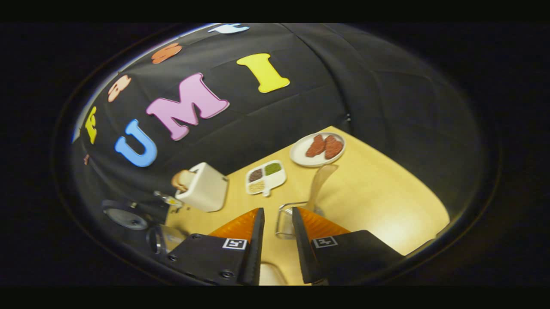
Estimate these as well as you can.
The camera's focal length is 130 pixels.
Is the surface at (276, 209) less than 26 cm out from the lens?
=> no
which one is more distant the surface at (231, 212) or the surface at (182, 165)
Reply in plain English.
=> Of the surface at (231, 212) and the surface at (182, 165), the one farther from the camera is the surface at (182, 165).
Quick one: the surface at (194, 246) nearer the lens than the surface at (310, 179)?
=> yes
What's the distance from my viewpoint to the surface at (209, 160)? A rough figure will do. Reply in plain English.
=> The depth of the surface at (209, 160) is 60 cm.
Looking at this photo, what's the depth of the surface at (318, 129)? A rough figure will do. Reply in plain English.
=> From the viewpoint of this photo, the surface at (318, 129) is 64 cm away.
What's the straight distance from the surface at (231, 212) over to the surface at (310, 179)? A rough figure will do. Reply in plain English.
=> The surface at (231, 212) and the surface at (310, 179) sit about 28 cm from each other.
